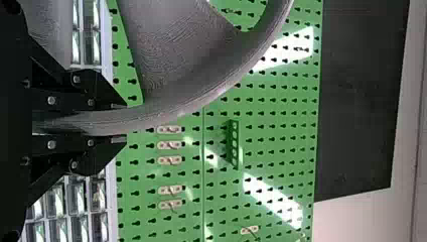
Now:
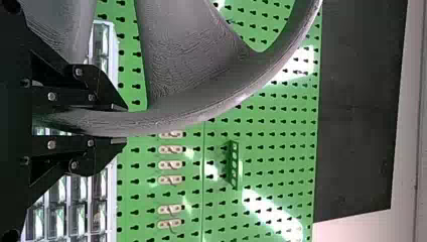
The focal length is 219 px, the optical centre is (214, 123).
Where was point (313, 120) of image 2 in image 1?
[314, 99]
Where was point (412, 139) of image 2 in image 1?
[413, 118]
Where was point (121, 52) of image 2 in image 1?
[114, 29]
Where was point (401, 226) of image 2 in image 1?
[400, 204]
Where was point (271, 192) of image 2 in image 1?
[272, 171]
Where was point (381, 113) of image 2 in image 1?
[383, 92]
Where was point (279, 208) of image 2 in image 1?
[280, 187]
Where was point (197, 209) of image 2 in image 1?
[198, 189]
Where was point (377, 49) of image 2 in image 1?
[380, 26]
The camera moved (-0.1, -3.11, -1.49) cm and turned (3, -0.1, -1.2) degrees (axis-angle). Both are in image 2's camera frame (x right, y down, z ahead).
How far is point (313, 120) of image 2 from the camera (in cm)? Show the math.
Same point in image 1: (314, 99)
Lens distortion: small
Without the rotation = (314, 99) rotated by (-3, 0.1, 1.2) degrees = (314, 113)
Parallax in y = 113 − 120 = -7 px, too small to triangulate
Depth by eye ≈ 88.8 cm
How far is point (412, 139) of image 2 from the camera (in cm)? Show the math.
Same point in image 1: (413, 118)
Lens distortion: small
Without the rotation = (413, 118) rotated by (-3, 0.1, 1.2) degrees = (414, 134)
Parallax in y = 134 − 139 = -5 px, too small to triangulate
Depth by eye ≈ 121.0 cm
